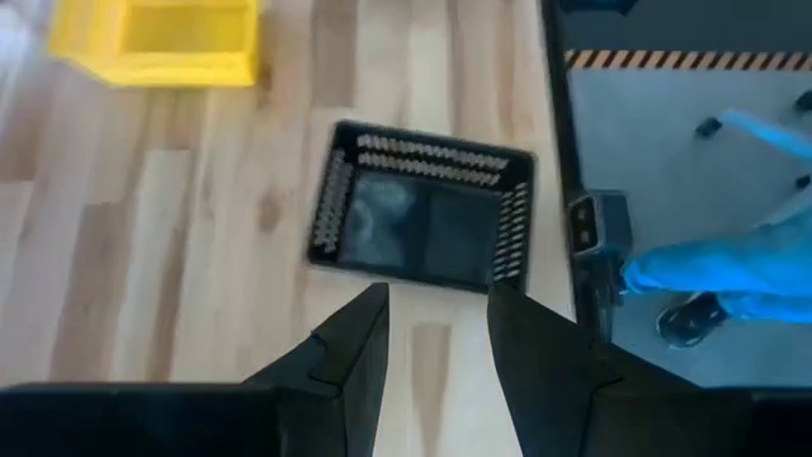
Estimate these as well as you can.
Query: On screen, relative to the yellow basket @ 145,42, is the black basket @ 424,210 up or down? Format: JSON
Result: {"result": "down"}
Query: Horizontally speaking, does the yellow basket @ 145,42 need to move left or right to be in the middle of the image? Format: JSON
Result: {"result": "right"}
Query: Horizontally in the image, is the black basket @ 424,210 on the left or the right of the yellow basket @ 145,42? Format: JSON
Result: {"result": "right"}
Query: Can you tell me if the black basket @ 424,210 is narrow enough for a gripper that opens to 0.09m? Format: JSON
Result: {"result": false}
